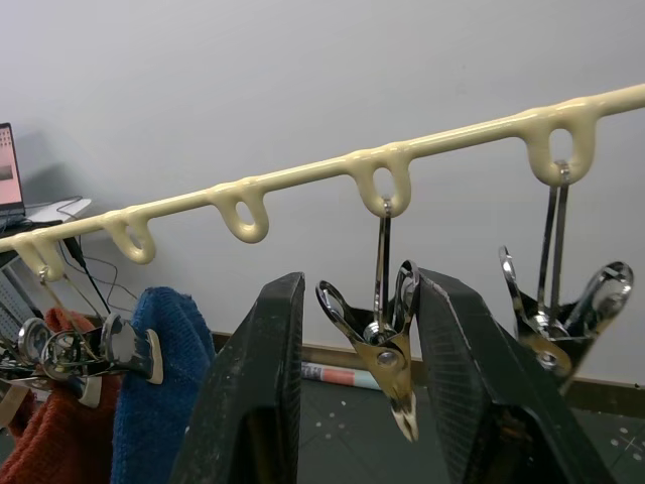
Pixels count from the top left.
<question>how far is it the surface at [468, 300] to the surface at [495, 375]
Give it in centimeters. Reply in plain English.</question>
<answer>Roughly 1.9 cm.</answer>
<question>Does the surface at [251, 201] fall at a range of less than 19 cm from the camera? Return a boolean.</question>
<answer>True</answer>
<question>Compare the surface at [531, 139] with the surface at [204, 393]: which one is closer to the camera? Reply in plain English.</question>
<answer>The surface at [204, 393] is in front.</answer>
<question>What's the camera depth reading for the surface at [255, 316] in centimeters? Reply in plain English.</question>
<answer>The surface at [255, 316] sits about 7.8 cm away.</answer>
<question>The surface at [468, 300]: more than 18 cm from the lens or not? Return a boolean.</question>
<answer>False</answer>
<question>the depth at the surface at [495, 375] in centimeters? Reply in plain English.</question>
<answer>It's roughly 6.3 cm from the lens.</answer>
